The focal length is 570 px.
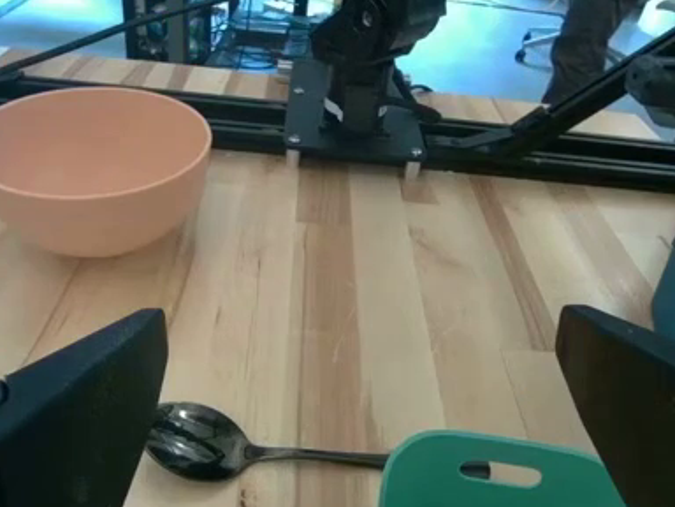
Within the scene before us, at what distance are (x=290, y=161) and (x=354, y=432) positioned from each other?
0.268 m

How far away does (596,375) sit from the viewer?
0.097 m

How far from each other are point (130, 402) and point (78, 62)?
64.2cm

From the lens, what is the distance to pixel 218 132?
507 millimetres

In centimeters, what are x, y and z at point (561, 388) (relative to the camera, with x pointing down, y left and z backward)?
(7.9, -13.1, -33.9)

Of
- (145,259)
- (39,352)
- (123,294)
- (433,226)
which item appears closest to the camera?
(39,352)

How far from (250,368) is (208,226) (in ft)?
0.454

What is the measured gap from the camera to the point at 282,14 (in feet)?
9.892

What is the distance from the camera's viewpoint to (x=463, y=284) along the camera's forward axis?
40.2 centimetres

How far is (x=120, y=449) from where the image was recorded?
0.282 feet

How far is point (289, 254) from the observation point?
40.5cm

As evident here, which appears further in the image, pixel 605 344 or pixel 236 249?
pixel 236 249

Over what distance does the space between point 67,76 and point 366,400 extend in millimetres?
493

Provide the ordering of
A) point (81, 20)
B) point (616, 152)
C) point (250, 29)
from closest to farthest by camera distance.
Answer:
1. point (616, 152)
2. point (250, 29)
3. point (81, 20)

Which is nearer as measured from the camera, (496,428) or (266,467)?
(266,467)

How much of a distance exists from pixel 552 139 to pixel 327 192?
0.691 feet

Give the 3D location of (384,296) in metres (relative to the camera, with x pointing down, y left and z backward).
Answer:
(0.028, -0.030, -0.382)

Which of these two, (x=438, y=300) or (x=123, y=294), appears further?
(x=438, y=300)

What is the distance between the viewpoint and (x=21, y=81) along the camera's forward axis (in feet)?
1.754

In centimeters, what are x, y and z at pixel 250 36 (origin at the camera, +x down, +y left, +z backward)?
(-107.3, 43.2, -276.4)

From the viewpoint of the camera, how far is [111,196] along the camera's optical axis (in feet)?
1.002

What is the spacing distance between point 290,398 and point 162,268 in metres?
0.133

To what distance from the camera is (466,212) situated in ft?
1.559
